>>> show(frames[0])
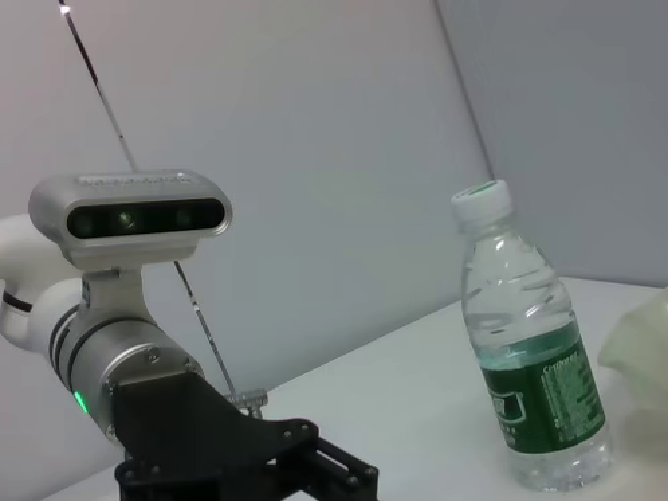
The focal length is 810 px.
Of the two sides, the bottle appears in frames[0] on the right.
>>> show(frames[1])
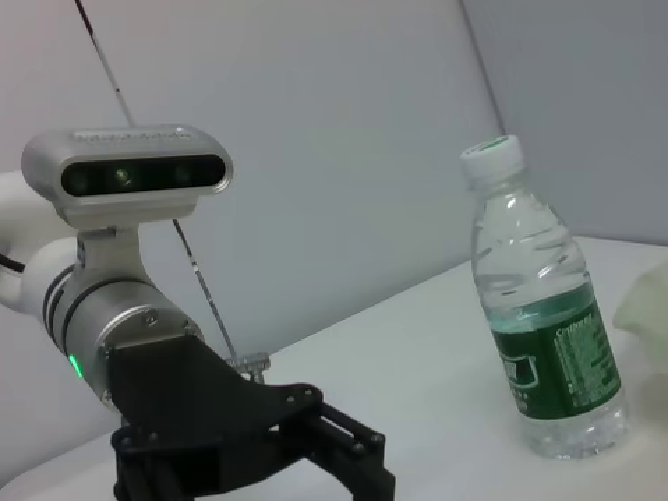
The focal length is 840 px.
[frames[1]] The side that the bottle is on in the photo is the right.
